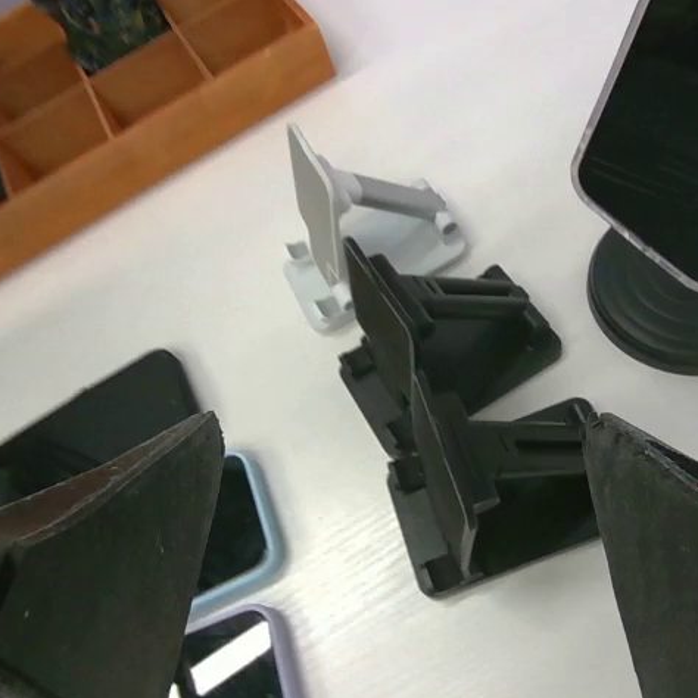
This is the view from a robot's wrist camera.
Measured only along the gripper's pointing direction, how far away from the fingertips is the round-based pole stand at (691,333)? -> Approx. 13.6 cm.
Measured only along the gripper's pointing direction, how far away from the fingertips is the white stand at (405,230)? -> Approx. 24.0 cm.
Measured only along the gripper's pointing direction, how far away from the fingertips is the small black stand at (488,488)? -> Approx. 3.1 cm.
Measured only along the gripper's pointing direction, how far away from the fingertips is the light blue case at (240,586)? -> Approx. 3.1 cm.
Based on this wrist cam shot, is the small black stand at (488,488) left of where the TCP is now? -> No
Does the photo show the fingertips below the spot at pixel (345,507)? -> No.
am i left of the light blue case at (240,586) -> No
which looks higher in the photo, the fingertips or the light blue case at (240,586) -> The fingertips.
